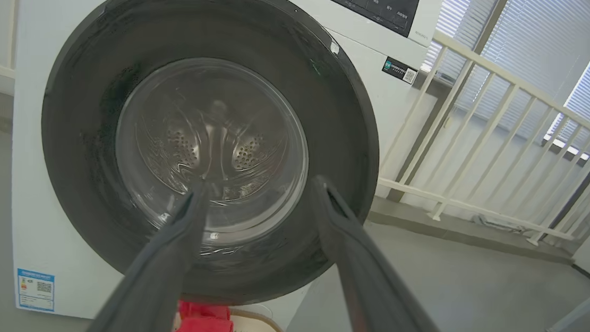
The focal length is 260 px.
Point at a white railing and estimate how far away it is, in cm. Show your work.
Position in the image: (541, 166)
Edge pixels: (464, 209), (535, 87)
Size in pixels = sqrt((535 - 464)^2 + (209 - 87)^2) = 141 px
Actual size: about 75.8 cm
Distance = focal length * actual size / size in pixels = 260 * 75.8 / 141 = 139.8 cm
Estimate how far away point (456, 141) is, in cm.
137.2
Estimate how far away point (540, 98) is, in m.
1.329
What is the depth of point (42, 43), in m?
0.315
